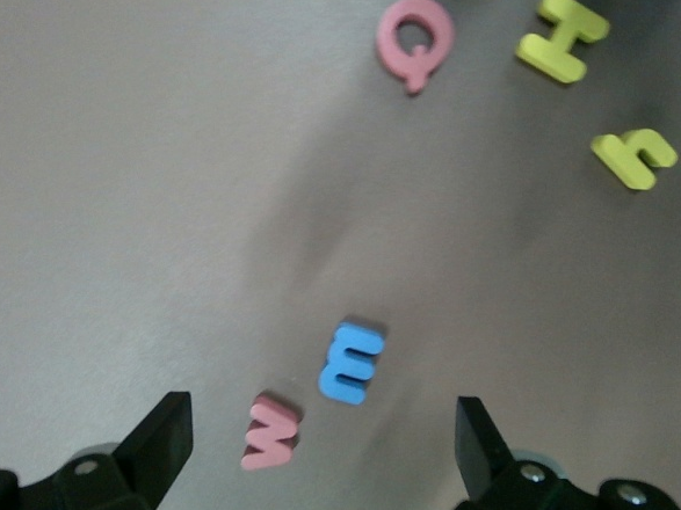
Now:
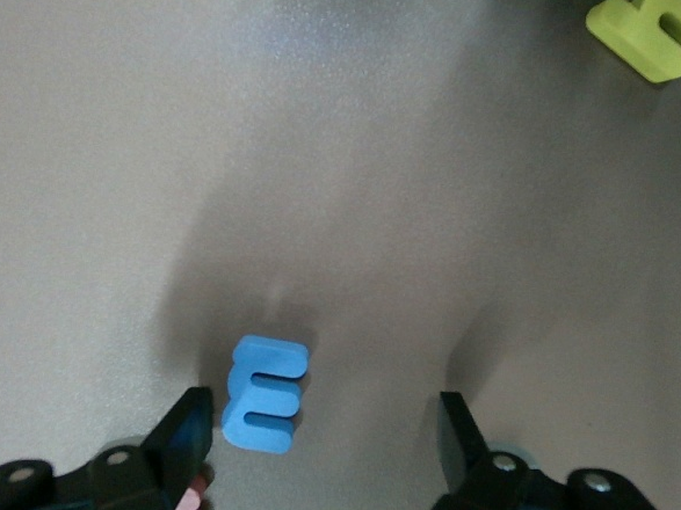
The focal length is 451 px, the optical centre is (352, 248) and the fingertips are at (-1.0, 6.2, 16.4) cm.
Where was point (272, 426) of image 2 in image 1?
[353, 385]
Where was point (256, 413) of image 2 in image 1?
[344, 375]
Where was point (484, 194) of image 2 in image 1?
[511, 247]
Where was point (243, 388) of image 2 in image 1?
[338, 357]
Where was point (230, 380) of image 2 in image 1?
[330, 351]
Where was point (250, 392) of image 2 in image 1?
[342, 360]
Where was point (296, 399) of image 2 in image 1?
[371, 369]
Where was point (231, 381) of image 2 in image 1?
[331, 352]
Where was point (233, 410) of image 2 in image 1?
[329, 371]
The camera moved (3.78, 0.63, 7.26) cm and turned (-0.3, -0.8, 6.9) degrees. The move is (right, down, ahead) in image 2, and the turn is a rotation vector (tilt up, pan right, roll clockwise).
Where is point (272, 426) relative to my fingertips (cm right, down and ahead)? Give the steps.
Same point in image 1: (353, 385)
Lens distortion: small
Corrected for the turn = (353, 385) rotated by (0.3, 0.8, -6.9) degrees = (376, 381)
Disparity in x = 376 − 272 = 104 px
Pixels from centre = 376 − 352 = 24 px
Depth = (focal length × move right − pixels from centre × move ahead) ÷ disparity = (451 × 3.78 − 24 × 7.26) ÷ 104 = (1704.78 − 174.24) ÷ 104 = 1530.54 ÷ 104 = 14.7 cm
Right of the camera = (x − centre x) × depth ÷ focal length = (272 − 352) × 14.7 ÷ 451 = -2.6 cm
Down from the camera = (y − centre y) × depth ÷ focal length = (426 − 248) × 14.7 ÷ 451 = 5.8 cm
From the fingertips = (right, down, depth) − fingertips = (-2.6, 5.8, 14.7) − (-1.0, 6.2, 16.4) = (-1.6, -0.4, -1.7) cm
Is that point where the fingertips would close? yes
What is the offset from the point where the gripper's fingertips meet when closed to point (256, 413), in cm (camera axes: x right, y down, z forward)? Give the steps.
Same point in image 1: (344, 375)
Lens distortion: small
Corrected for the turn = (344, 375) rotated by (0.3, 0.8, -6.9) degrees = (365, 372)
Disparity in x = 365 − 256 = 109 px
Pixels from centre = 365 − 352 = 13 px
Depth = (focal length × move right − pixels from centre × move ahead) ÷ disparity = (451 × 3.78 − 13 × 7.26) ÷ 109 = (1704.78 − 94.38) ÷ 109 = 1610.4 ÷ 109 = 14.8 cm
Right of the camera = (x − centre x) × depth ÷ focal length = (256 − 352) × 14.8 ÷ 451 = -3.2 cm
Down from the camera = (y − centre y) × depth ÷ focal length = (413 − 248) × 14.8 ÷ 451 = 5.4 cm
From the fingertips = (right, down, depth) − fingertips = (-3.2, 5.4, 14.8) − (-1.0, 6.2, 16.4) = (-2.2, -0.8, -1.6) cm
Is that point where the fingertips would close? maybe
